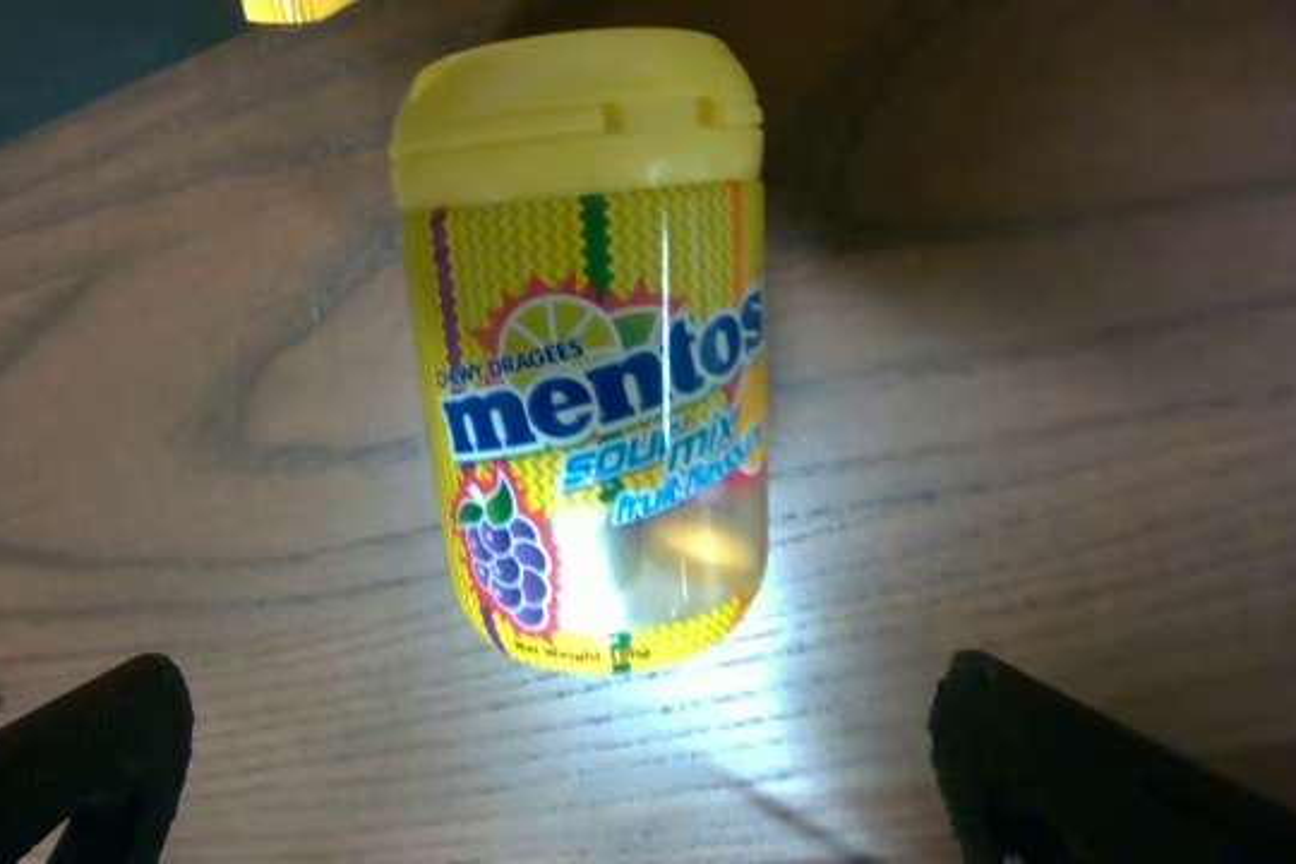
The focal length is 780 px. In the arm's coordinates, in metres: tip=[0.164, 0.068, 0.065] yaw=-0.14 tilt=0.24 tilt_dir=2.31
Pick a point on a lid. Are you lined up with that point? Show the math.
Lid: pixel (586, 111)
Spot straight below the gripper: (577, 619)
Gap right in the picture ≈ 0.000 m
Gap up in the picture ≈ 0.072 m
Picture right, in the arm's axes = (cos(yaw), sin(yaw)) = (cos(-0.14), sin(-0.14)) = (0.990, -0.140)
Picture up, in the arm's axes = (-sin(yaw), cos(yaw)) = (0.140, 0.990)
Move = gap right · picture right + gap up · picture up = 0.000 · (0.990, -0.140) + 0.072 · (0.140, 0.990) = (0.010, 0.071) m
Goal = tip + move = (0.164, 0.068) + (0.010, 0.071) = (0.174, 0.139) m
Length of the move = √(0.010² + 0.071²) = 0.072 m
Lined up (within 0.02 m)? 0.072 ≥ 0.02, so no
